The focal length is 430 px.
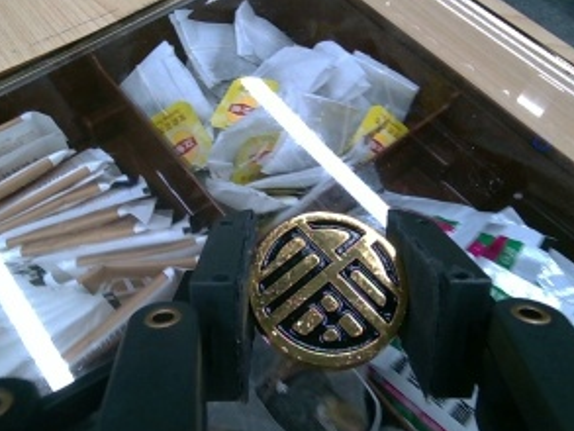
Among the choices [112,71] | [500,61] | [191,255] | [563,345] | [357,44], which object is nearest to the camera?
[563,345]

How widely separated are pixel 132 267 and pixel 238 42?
0.14 metres

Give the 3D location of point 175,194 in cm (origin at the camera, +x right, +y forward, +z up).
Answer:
(-5.3, 20.3, 1.0)

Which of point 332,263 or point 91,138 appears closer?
point 332,263

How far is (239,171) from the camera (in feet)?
0.63

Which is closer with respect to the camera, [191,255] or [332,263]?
[332,263]

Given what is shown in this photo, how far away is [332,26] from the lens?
0.778ft

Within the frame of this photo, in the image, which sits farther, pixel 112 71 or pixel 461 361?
pixel 112 71

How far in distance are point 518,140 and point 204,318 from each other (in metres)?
0.18

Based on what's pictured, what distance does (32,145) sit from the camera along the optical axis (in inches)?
7.12

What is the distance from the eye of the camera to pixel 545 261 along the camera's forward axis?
176 mm

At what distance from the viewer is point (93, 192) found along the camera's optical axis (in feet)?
0.60

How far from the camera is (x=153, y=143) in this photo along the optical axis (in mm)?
195

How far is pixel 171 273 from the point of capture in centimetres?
15.3

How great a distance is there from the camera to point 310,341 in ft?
0.27

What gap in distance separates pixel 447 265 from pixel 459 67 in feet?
0.86

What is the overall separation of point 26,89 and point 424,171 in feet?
0.66

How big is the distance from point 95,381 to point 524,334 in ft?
0.22

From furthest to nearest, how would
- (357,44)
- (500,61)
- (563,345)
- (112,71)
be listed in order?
1. (500,61)
2. (357,44)
3. (112,71)
4. (563,345)

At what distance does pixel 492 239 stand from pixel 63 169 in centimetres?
19.1

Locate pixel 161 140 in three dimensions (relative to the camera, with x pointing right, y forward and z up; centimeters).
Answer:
(-5.4, 18.3, 3.3)

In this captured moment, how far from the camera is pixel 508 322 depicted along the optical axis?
67mm

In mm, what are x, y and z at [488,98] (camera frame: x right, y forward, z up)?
(93, 195, 54)
